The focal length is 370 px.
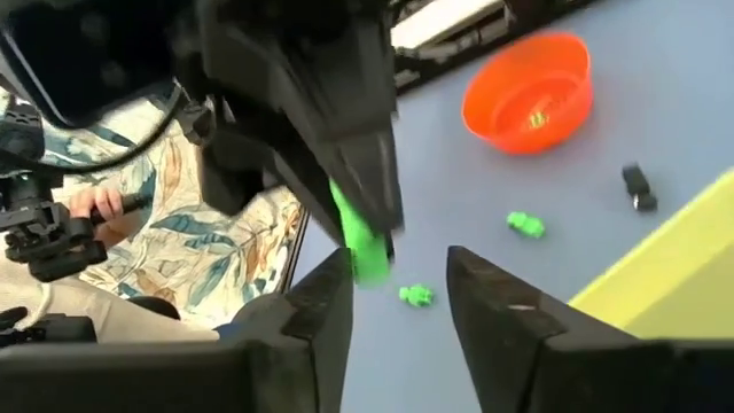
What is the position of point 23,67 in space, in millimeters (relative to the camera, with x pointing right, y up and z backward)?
(-102, 42, -110)

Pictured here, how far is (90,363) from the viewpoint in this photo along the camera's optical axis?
3.5 centimetres

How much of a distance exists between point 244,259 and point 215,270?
0.605ft

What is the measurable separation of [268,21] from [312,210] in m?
0.058

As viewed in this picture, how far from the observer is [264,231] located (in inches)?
92.64

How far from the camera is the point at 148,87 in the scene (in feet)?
0.465

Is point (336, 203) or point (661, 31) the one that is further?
point (661, 31)

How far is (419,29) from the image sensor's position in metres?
0.597

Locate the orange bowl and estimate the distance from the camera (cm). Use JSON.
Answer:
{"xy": [533, 93], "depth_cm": 38.2}

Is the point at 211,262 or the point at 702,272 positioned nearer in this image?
the point at 702,272

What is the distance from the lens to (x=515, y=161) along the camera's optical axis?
365mm

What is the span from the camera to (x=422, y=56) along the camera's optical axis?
1.642ft

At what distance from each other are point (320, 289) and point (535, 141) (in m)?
0.310

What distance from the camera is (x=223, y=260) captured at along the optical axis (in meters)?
2.180

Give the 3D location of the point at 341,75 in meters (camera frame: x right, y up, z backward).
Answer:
(-0.007, 0.040, -0.114)

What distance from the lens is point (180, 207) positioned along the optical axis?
79.82 inches

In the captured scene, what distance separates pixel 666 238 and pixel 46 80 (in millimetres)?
283

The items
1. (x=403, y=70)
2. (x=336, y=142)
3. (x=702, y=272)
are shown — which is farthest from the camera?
(x=403, y=70)
